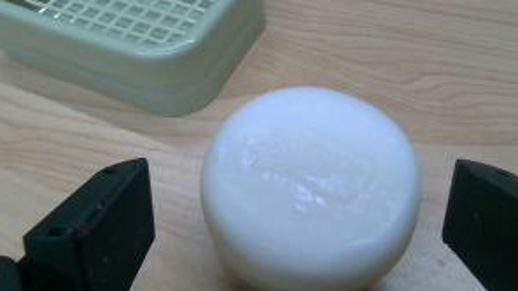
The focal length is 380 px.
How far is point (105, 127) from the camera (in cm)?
16.5
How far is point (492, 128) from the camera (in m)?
0.16
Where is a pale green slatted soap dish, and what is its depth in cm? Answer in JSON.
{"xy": [140, 27], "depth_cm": 17.7}
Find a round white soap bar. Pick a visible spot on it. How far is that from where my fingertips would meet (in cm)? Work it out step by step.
Where the fingertips would meet: pixel (297, 188), depth ≈ 11.2 cm
Round white soap bar: pixel (310, 174), depth ≈ 10.6 cm
Forward = object depth − fingertip depth = 10.6 − 11.2 = -0.6 cm
Right of the fingertips ≈ 0.3 cm
Down from the fingertips ≈ -0.4 cm
Distance = √(forward² + right² + down²) = √((-0.6)² + 0.3² + (-0.4)²) = 0.8 cm
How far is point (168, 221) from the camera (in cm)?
14.1
